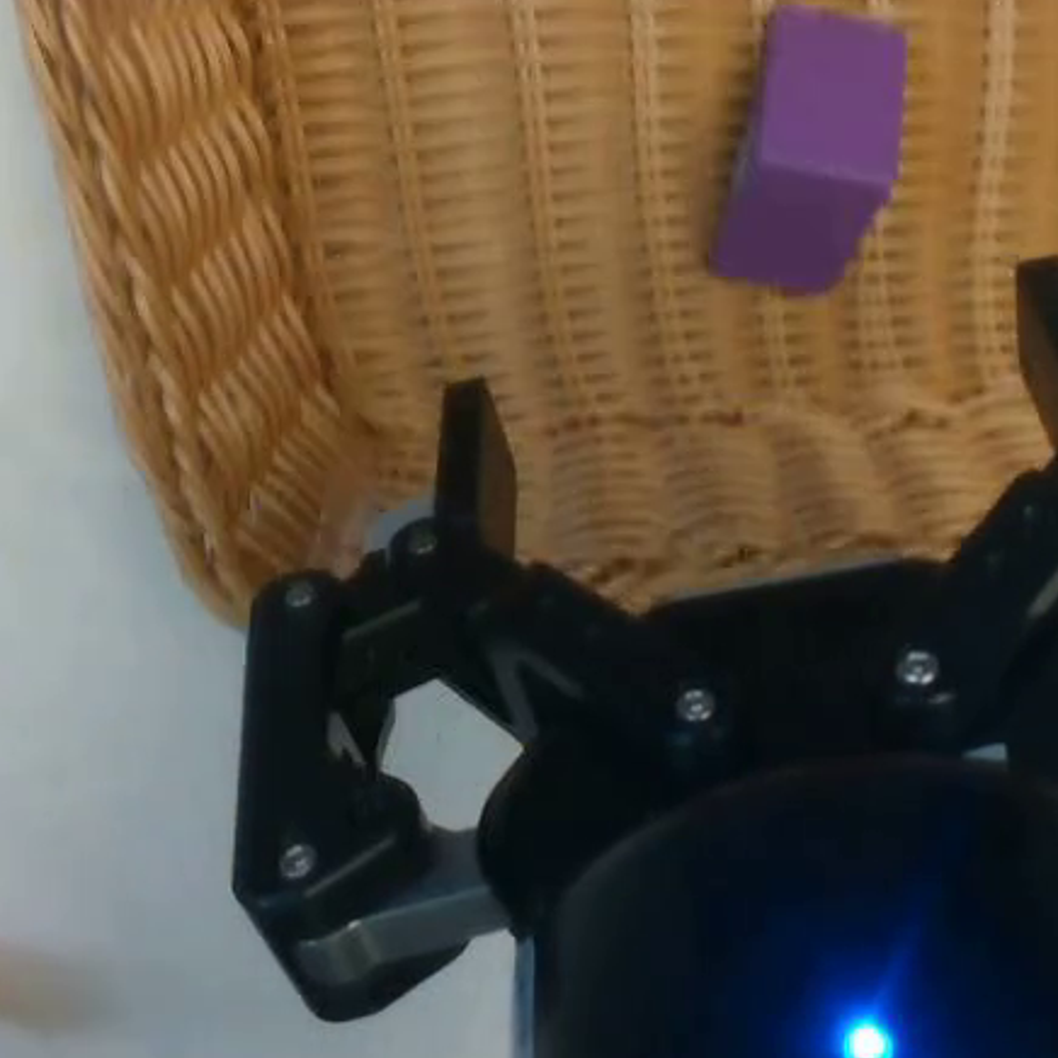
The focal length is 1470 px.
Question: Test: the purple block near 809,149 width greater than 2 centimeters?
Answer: Yes

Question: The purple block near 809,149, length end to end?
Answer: 5.8 centimeters

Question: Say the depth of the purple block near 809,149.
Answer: 30.1 centimeters

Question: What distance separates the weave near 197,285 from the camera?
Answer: 30.4 centimeters

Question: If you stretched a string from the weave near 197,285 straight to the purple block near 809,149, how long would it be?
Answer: 12.8 centimeters

